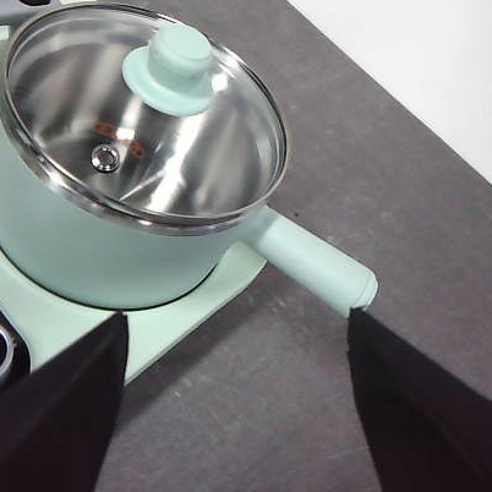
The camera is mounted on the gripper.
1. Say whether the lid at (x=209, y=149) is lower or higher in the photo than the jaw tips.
higher
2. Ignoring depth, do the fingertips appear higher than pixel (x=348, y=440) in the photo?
yes
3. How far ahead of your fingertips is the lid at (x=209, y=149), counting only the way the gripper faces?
approx. 207 mm
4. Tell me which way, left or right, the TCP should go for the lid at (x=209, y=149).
left
